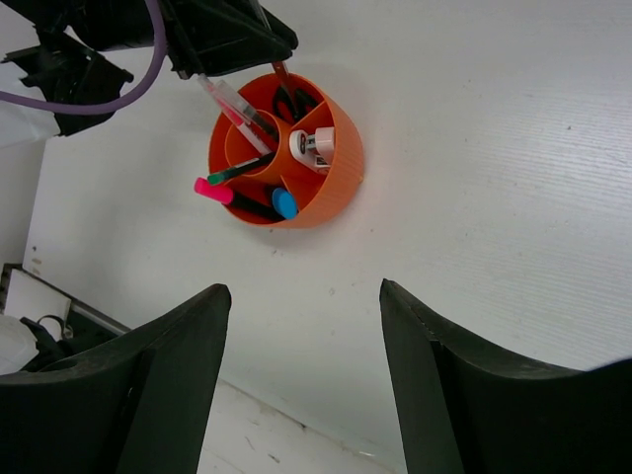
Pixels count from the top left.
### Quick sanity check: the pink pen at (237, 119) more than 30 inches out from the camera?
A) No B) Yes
A) No

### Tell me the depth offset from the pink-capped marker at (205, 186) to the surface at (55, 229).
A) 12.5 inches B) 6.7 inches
A) 12.5 inches

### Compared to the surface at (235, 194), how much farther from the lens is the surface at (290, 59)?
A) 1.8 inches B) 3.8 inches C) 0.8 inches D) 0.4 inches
B) 3.8 inches

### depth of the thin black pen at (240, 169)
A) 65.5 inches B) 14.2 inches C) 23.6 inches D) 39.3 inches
B) 14.2 inches

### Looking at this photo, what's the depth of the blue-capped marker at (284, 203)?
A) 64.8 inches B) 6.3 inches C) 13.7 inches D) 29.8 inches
C) 13.7 inches

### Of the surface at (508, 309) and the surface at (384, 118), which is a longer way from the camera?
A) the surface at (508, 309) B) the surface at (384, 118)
B) the surface at (384, 118)

